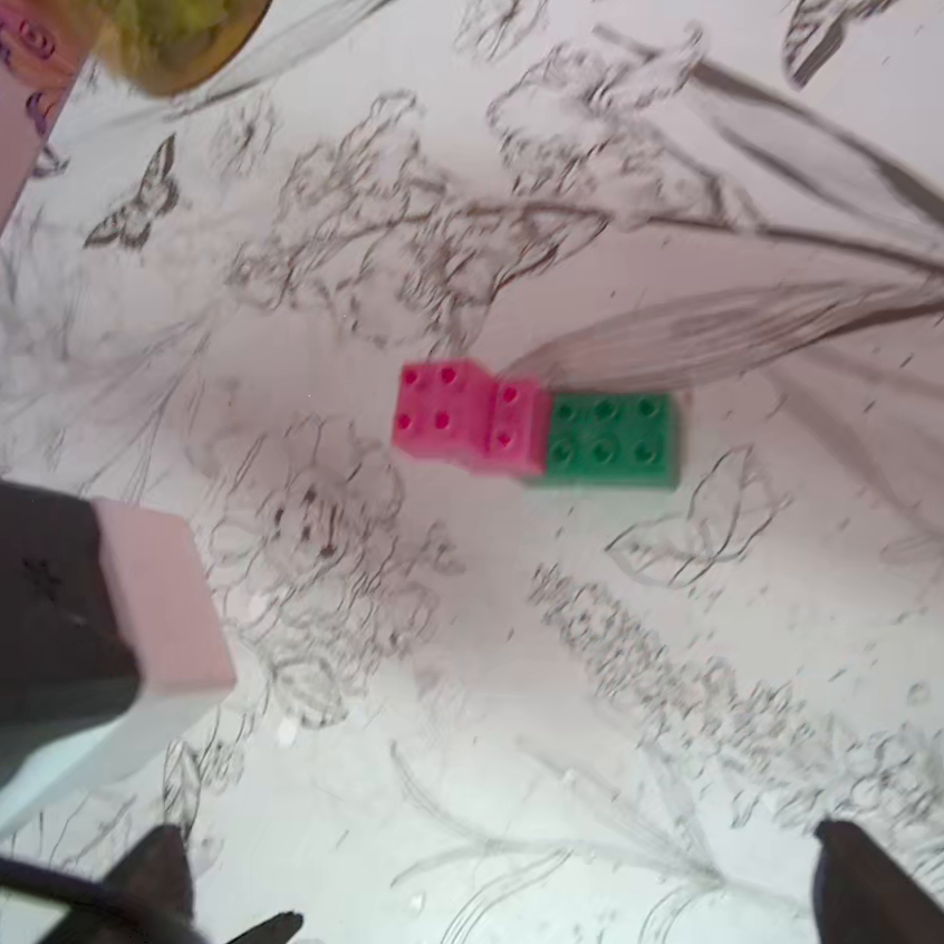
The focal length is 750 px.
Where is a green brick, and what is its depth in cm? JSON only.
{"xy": [615, 434], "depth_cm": 28.7}
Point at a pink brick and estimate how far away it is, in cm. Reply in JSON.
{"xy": [444, 392], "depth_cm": 27.9}
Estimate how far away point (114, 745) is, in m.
0.100
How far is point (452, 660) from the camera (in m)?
0.311
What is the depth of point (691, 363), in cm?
30.4
